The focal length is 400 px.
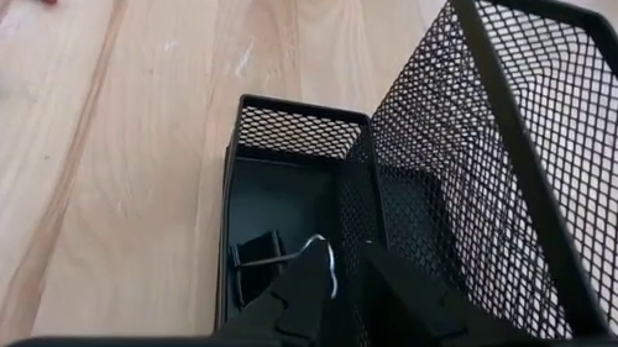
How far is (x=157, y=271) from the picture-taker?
142mm

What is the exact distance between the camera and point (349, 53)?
242 mm

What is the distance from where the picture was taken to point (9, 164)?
0.478ft

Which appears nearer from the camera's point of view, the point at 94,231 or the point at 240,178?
the point at 94,231

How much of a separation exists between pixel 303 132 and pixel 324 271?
9.2cm

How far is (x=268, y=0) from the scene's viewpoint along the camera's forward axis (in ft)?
0.805

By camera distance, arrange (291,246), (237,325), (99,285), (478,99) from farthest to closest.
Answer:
(291,246), (99,285), (478,99), (237,325)

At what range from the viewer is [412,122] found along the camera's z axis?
0.436 ft

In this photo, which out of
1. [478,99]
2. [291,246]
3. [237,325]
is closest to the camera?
[237,325]

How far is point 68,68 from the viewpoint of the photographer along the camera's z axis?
0.176 m

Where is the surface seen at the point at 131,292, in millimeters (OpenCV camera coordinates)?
(-61, 41, 136)

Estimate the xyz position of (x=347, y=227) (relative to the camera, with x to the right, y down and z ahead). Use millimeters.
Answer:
(16, 22, 162)

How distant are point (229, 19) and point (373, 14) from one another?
10.1 cm

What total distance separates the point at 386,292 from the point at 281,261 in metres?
0.070

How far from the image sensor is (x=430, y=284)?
75 mm

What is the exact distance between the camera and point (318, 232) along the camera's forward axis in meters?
0.166

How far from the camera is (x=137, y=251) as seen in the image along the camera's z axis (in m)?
0.144

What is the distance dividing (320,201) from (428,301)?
10.8 cm

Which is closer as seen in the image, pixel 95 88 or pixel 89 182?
pixel 89 182

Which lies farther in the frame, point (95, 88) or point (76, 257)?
point (95, 88)

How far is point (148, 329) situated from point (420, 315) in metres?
0.103

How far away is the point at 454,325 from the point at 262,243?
95 mm

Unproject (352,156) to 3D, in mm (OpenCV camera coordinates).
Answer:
(19, -7, 170)
